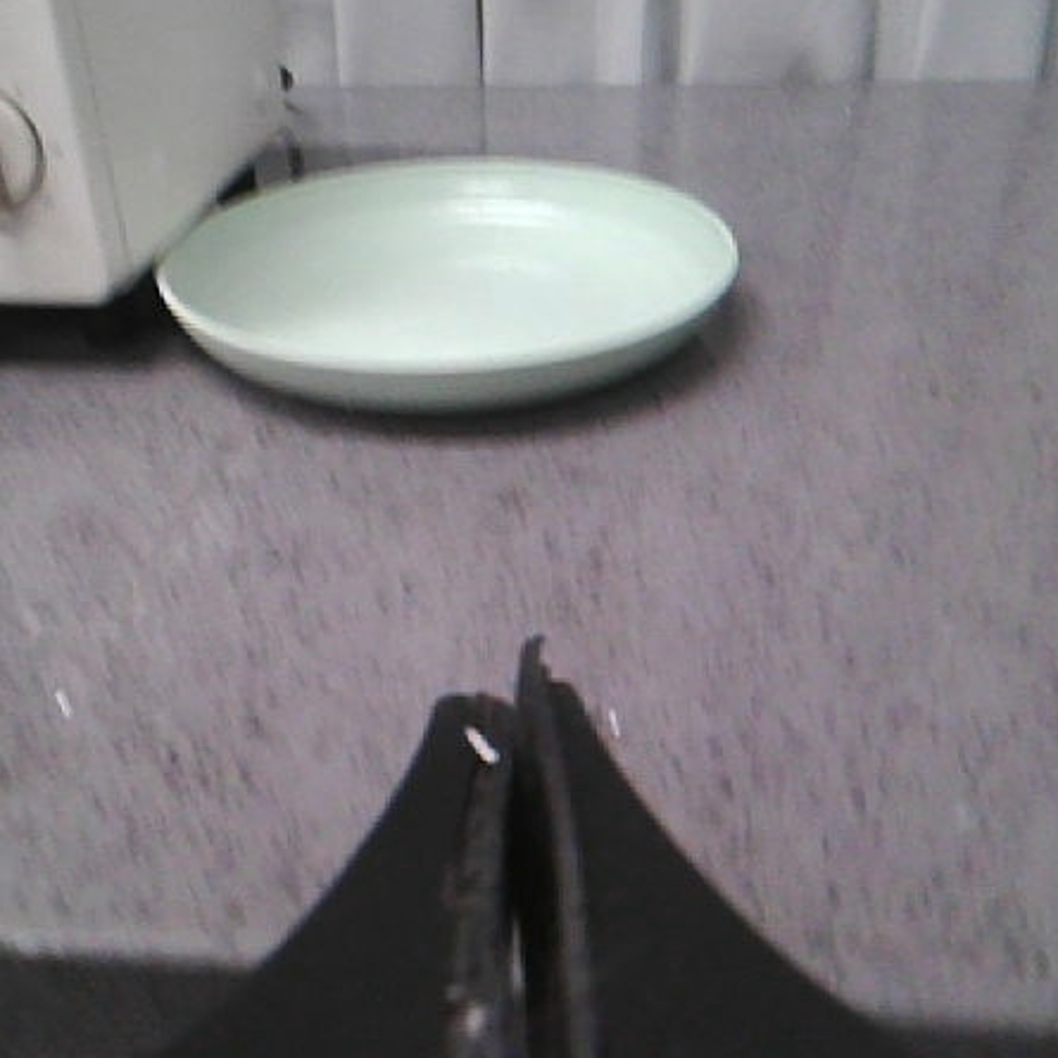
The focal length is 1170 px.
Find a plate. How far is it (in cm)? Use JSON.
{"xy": [429, 284], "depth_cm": 43.8}
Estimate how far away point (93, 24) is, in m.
0.348
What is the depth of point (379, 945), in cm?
7.2
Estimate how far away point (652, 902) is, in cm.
7.6
